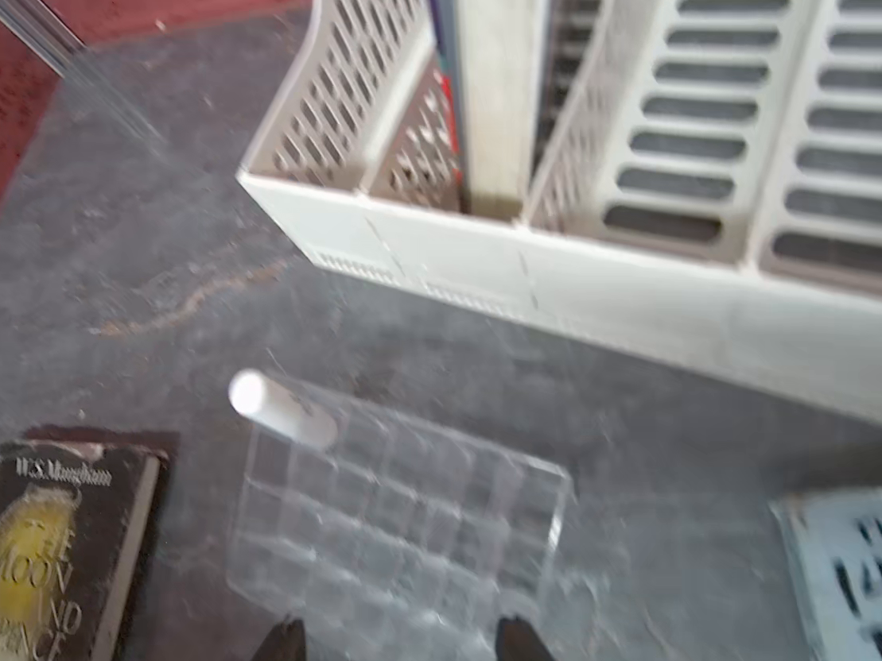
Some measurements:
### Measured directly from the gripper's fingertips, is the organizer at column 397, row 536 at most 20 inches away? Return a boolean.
True

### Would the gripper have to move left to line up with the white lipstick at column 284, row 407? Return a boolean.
True

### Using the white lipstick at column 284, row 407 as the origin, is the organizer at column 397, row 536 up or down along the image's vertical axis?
Down

